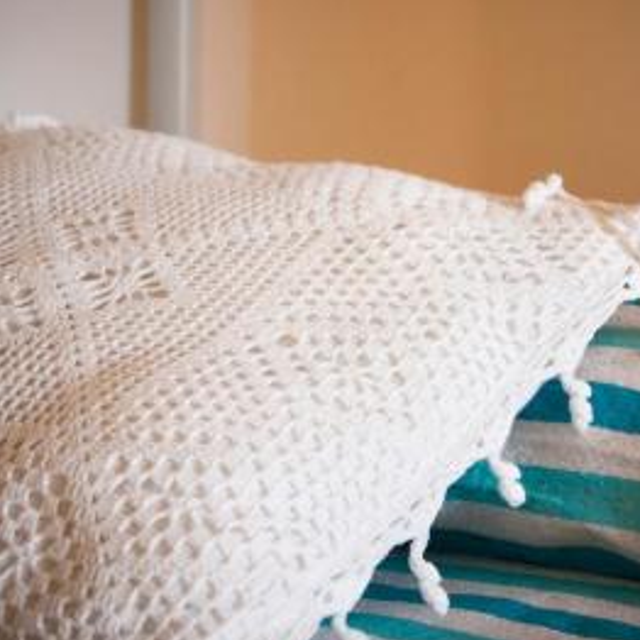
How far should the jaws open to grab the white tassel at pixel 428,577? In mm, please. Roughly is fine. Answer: 11 millimeters
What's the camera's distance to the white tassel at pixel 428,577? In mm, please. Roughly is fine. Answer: 973 millimeters
